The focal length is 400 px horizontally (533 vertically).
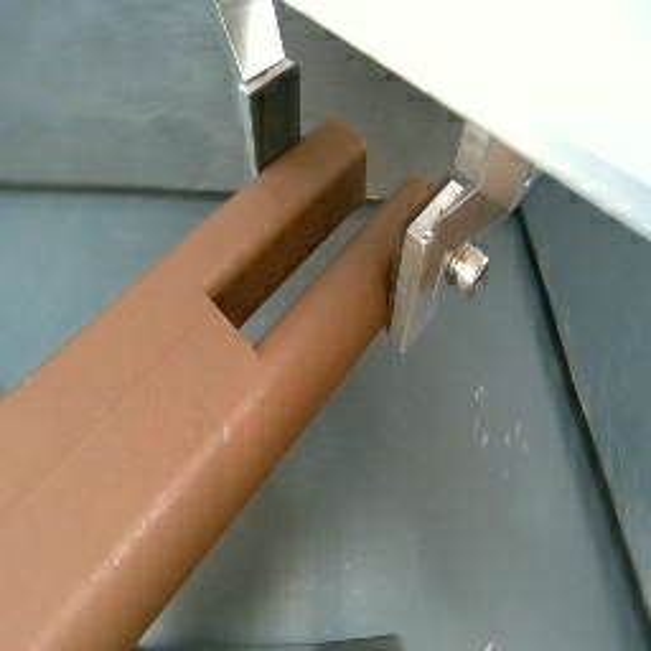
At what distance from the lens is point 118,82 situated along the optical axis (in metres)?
0.265

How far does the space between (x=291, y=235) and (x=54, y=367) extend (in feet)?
0.261

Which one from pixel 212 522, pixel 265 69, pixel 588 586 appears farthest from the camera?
pixel 588 586

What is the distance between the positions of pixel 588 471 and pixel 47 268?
337 millimetres

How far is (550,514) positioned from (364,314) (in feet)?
0.493

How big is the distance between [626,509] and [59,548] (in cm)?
23.4

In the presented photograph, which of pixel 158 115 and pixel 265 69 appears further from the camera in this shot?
pixel 158 115

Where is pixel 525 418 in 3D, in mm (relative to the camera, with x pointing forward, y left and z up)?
(225, -118, -40)

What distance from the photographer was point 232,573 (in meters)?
0.185

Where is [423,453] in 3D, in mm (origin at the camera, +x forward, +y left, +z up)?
(214, -57, -52)

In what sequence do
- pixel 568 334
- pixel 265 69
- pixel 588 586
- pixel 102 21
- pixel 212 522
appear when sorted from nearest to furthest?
pixel 212 522 < pixel 265 69 < pixel 588 586 < pixel 568 334 < pixel 102 21

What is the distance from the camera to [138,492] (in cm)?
9.3

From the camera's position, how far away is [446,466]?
0.211 meters

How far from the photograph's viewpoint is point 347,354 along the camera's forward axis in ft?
0.406

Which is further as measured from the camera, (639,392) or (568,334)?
(568,334)

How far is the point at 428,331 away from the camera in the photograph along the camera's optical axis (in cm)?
24.7

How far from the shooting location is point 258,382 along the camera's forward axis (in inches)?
4.30

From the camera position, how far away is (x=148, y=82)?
0.265 metres

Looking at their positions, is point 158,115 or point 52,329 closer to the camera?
point 52,329

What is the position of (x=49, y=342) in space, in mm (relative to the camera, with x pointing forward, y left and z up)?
(232, 159, -7)

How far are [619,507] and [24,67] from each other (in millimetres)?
401

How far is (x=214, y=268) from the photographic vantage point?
0.130 metres

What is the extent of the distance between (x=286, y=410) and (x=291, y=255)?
0.052m
